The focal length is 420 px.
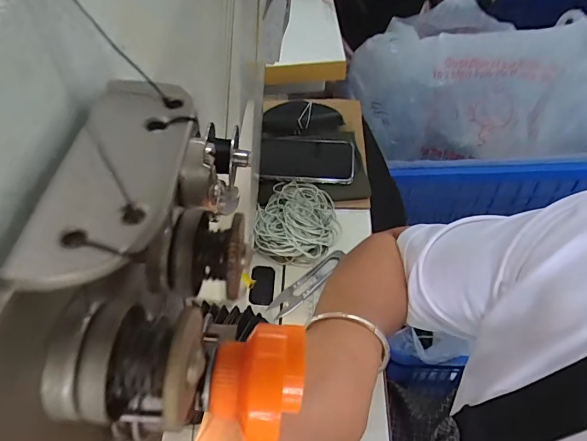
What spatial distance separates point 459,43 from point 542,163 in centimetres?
32.8

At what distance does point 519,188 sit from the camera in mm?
923

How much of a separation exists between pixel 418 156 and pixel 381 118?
13.7cm

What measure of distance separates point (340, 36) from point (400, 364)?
0.84m

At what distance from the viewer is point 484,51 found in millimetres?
999

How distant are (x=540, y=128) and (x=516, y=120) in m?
0.05

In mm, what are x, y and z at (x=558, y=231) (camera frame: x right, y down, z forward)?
(170, 7, 271)

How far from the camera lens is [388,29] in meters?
1.21

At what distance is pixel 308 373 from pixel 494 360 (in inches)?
6.08

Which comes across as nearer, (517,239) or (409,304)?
(517,239)

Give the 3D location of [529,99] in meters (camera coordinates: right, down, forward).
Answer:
(0.540, -0.277, 0.969)

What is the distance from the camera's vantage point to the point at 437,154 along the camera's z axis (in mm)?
1028

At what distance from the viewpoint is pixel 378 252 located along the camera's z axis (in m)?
0.42

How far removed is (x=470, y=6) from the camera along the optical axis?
1.11 meters

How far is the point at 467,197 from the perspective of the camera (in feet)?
3.06

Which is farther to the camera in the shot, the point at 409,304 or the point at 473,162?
the point at 473,162

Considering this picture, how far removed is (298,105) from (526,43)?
2.003 ft

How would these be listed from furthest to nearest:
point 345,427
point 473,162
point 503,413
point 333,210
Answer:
point 473,162, point 333,210, point 503,413, point 345,427

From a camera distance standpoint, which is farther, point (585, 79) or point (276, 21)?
point (585, 79)

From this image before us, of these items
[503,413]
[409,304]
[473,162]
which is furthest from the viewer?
[473,162]

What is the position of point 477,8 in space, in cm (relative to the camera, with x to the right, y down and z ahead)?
(48.0, -55.2, 110.6)

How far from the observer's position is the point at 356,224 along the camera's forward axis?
57.3 cm

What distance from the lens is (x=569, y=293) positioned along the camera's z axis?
0.26m
